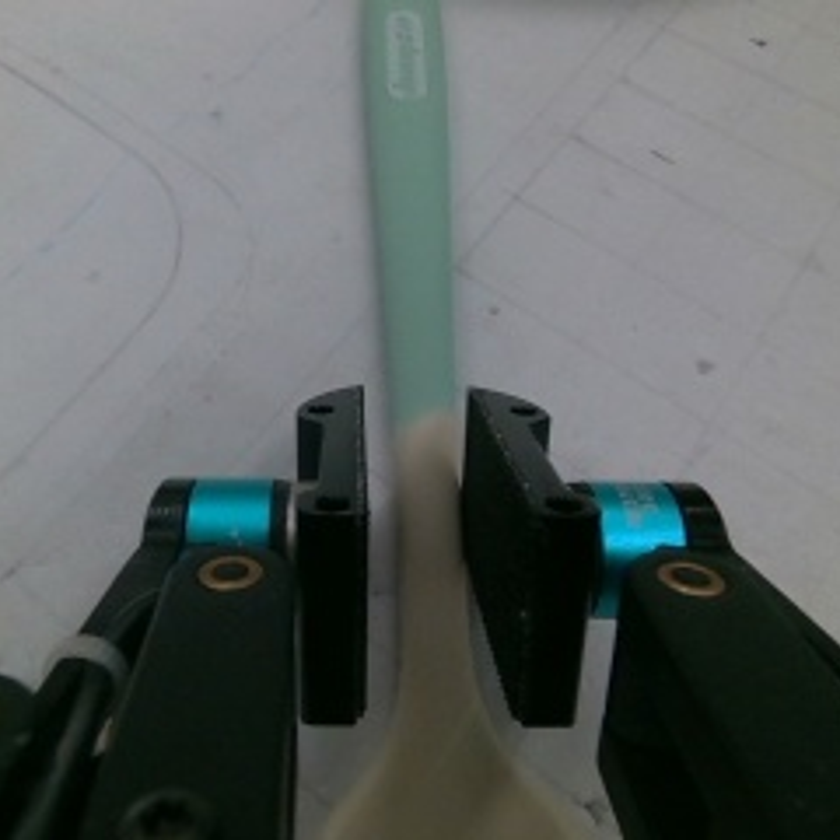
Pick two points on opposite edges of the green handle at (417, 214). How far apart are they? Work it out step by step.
True size ≈ 1.3 cm
Edges: (372, 217), (449, 212)
Size in pixels = √((449 - 372)² + (217 - 212)²) = 77 px
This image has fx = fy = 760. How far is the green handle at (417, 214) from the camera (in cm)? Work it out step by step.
Depth = focal length · true size / size in pixels = 760 · 1.3 / 77 = 12.8 cm
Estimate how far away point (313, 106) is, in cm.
14.4
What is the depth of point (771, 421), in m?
0.12
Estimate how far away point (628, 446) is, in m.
0.12
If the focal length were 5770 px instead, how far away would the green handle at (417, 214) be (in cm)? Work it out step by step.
Depth = focal length · true size / size in pixels = 5770 · 1.3 / 77 = 97.4 cm
